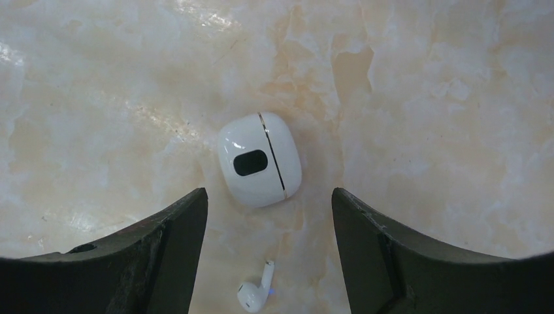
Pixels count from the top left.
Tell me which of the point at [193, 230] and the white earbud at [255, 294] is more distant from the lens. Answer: The white earbud at [255, 294], it's more distant.
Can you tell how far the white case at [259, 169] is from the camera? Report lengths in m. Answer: Depth: 0.156 meters.
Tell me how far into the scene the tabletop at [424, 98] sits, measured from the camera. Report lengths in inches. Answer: Depth: 7.7 inches.
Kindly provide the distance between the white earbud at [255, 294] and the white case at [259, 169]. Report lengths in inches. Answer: Best guess: 3.1 inches.
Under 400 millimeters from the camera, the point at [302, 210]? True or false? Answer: true
